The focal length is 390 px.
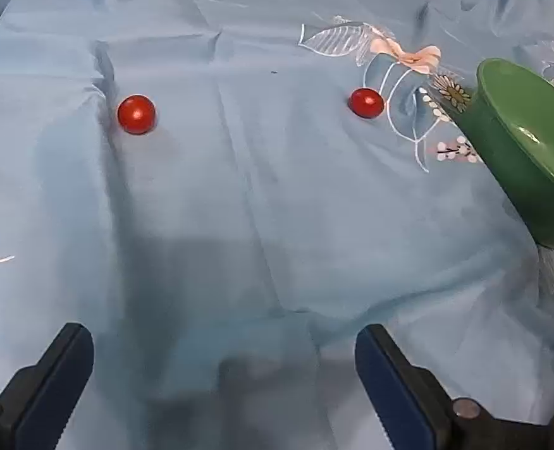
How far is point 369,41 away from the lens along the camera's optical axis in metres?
0.364

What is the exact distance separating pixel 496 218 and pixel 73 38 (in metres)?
0.359

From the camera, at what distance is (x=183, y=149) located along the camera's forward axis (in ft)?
0.857

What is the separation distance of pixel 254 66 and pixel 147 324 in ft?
0.819

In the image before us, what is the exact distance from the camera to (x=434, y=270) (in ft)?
0.800

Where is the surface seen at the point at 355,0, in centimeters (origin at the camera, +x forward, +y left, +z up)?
(47.3, -11.9, 31.2)

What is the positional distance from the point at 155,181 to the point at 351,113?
0.593 feet

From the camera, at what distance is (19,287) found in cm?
17.5

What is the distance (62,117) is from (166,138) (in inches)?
3.00

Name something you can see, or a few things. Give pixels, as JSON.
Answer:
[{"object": "bowl", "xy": [542, 155]}]

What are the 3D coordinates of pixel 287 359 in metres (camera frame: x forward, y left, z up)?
(0.161, -0.005, -0.058)

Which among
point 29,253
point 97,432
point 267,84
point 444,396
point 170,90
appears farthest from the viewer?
point 267,84

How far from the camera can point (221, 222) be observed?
23.5 centimetres

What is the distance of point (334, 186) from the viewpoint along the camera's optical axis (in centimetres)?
27.3

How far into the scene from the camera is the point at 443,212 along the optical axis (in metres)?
0.276

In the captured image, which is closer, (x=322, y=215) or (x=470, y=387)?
(x=470, y=387)

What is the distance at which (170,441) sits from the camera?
0.475ft

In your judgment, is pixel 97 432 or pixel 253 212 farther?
pixel 253 212
